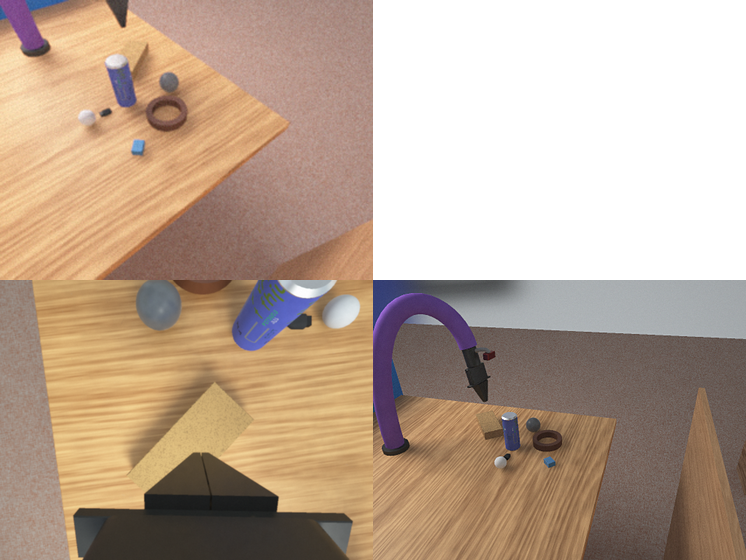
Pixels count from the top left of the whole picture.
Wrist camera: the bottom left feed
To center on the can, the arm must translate right.
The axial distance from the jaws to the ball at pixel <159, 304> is ten centimetres.
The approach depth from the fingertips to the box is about nine centimetres.
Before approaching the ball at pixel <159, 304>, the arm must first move four centimetres to the left and fourteen centimetres up.
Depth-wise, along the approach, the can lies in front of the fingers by four centimetres.
